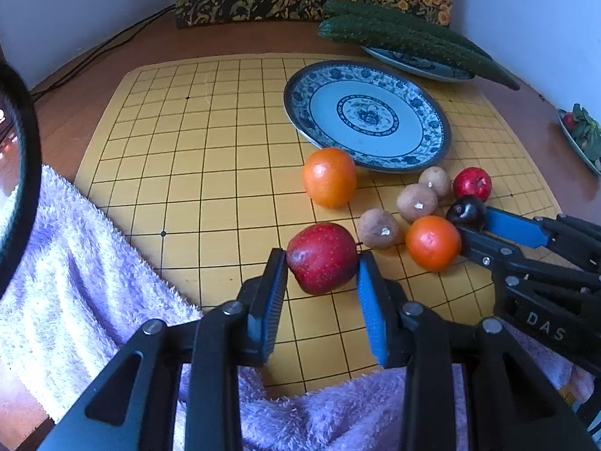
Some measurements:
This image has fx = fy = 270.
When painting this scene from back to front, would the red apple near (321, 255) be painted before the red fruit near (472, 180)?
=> no
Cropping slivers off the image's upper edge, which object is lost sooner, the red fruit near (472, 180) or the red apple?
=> the red fruit
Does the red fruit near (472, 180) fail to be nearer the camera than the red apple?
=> yes
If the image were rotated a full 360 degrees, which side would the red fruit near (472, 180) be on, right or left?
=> right
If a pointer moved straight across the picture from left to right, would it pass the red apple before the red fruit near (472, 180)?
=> yes
